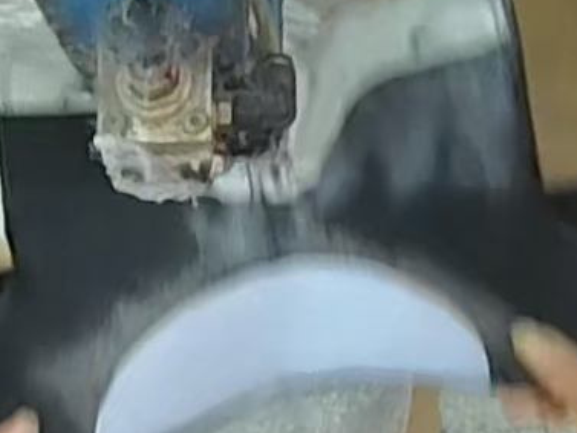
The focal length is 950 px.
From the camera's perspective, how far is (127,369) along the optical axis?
42.7 centimetres

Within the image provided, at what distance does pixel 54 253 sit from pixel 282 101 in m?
0.150

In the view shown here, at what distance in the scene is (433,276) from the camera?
450 mm

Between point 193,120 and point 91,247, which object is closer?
point 193,120

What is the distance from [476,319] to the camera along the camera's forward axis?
456 mm

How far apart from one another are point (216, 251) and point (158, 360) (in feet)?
0.185

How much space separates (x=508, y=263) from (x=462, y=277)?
0.021 metres

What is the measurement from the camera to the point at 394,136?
429mm

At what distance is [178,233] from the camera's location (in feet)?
1.432

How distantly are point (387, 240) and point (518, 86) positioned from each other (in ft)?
0.307

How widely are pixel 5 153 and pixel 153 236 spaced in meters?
0.077

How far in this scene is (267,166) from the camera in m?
0.443

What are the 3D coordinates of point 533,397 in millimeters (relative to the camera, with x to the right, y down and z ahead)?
(111, 83, 461)

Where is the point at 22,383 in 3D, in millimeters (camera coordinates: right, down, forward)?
(-116, 73, 409)

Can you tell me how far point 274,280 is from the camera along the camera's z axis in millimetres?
457

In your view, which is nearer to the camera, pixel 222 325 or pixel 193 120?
pixel 193 120

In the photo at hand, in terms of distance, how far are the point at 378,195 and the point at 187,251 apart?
0.091m

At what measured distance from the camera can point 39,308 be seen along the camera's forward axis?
41.1cm

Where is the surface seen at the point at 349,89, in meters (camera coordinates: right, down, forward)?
(0.027, -0.057, 0.427)

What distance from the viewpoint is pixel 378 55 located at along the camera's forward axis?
1.372ft
